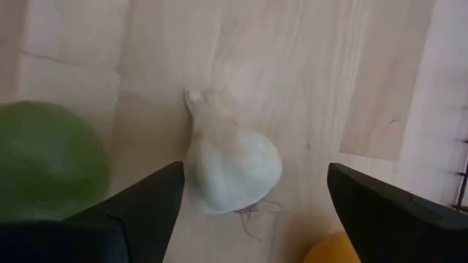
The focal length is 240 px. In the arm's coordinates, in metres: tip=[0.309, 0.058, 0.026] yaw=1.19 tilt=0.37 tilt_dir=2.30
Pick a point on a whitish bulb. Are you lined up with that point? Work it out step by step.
Whitish bulb: pixel (232, 161)
Where the gripper would land: (258, 173)
Error right in the picture ≈ -0.012 m
Error up in the picture ≈ 0.006 m
Picture right, in the arm's axes = (cos(yaw), sin(yaw)) = (cos(1.19), sin(1.19)) = (0.372, 0.928)
Picture up, in the arm's axes = (-sin(yaw), cos(yaw)) = (-0.928, 0.372)
Move = error right * picture right + error up * picture up = -0.012 * (0.372, 0.928) + 0.006 * (-0.928, 0.372) = (-0.010, -0.009) m
Goal = tip + move = (0.309, 0.058) + (-0.010, -0.009) = (0.299, 0.049) m
Distance to move = sqrt((-0.010)^2 + (-0.009)^2) = 0.013 m
Lined up (within 0.02 m)? 0.013 < 0.02, so yes
